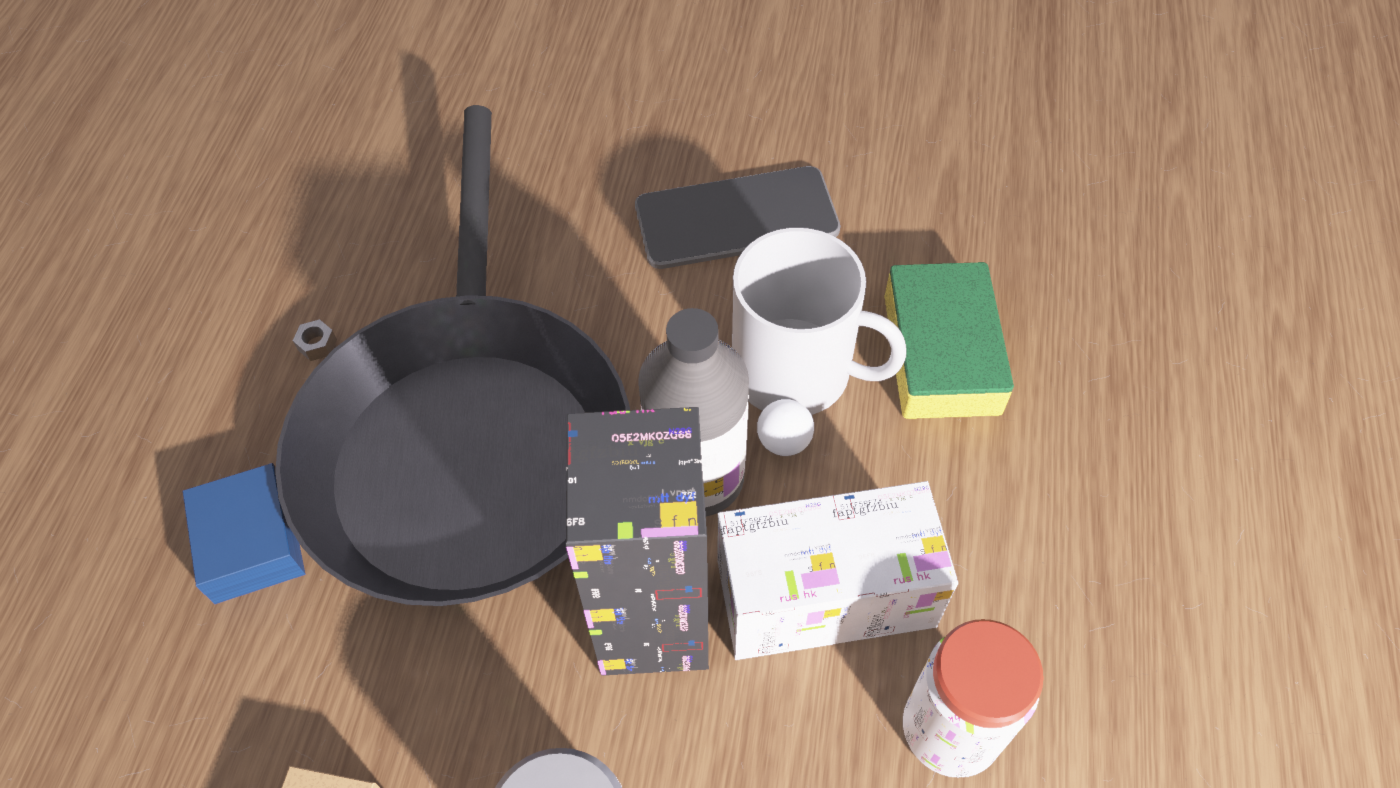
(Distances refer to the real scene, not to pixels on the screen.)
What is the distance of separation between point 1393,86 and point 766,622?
768 mm

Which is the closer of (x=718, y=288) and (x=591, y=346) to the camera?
(x=591, y=346)

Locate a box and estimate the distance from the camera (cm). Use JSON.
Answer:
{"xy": [833, 569], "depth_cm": 67.9}

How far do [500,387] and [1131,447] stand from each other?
45.8cm

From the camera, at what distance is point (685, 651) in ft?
2.28

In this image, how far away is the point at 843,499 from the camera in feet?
2.31

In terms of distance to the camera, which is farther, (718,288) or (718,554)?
(718,288)

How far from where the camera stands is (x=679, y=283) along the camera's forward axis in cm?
89.0

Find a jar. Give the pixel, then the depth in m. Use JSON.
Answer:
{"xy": [972, 697], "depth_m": 0.597}

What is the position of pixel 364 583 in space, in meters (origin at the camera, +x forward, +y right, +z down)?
(0.720, -0.213, 0.121)

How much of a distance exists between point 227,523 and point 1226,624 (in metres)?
0.66

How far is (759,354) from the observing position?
0.77 meters

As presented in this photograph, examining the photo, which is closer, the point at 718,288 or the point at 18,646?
the point at 18,646

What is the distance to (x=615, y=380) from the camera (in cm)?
79.1

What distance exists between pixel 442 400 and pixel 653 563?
314 mm

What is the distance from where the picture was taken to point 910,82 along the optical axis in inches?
39.51

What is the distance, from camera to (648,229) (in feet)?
2.98

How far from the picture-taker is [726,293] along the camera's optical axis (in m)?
0.88

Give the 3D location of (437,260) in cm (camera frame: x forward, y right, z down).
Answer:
(90.4, -21.0, -10.7)
